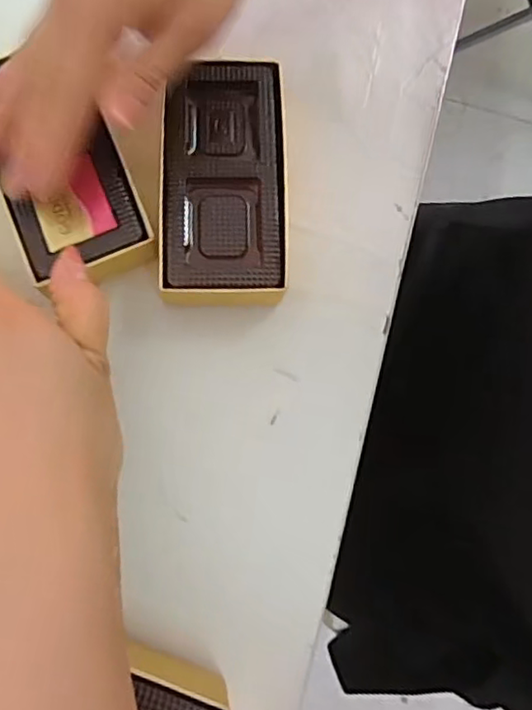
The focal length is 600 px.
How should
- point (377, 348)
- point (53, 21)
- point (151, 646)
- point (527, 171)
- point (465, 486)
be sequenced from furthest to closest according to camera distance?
point (527, 171) → point (465, 486) → point (377, 348) → point (151, 646) → point (53, 21)

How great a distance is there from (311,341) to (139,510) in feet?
0.349

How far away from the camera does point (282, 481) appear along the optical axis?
0.912 feet

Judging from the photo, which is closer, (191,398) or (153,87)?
(153,87)

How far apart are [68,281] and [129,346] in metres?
0.050

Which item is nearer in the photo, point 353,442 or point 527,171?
point 353,442

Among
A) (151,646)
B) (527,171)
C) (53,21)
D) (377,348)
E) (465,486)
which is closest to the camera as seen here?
(53,21)

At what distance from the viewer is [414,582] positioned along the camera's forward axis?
42.5 cm

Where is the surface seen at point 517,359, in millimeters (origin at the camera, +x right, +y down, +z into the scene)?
(145, 0, 376)

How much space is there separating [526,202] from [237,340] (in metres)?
0.357

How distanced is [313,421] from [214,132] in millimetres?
142

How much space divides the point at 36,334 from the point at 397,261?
17.4 centimetres

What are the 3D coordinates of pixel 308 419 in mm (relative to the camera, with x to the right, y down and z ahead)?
(18, 27, 284)

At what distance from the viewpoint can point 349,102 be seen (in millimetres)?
307

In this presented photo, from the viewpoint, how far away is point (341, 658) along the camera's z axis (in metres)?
0.521

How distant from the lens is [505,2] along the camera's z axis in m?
1.137

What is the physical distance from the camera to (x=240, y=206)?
0.883 ft

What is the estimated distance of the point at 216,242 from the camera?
266 millimetres

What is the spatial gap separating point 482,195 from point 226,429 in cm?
98.0

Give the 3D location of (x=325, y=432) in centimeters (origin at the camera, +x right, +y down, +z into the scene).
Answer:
(2.5, 3.3, 28.4)

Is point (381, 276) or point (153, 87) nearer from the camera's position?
point (153, 87)

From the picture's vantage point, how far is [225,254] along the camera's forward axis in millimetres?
265

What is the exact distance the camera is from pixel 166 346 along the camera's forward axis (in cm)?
27.8
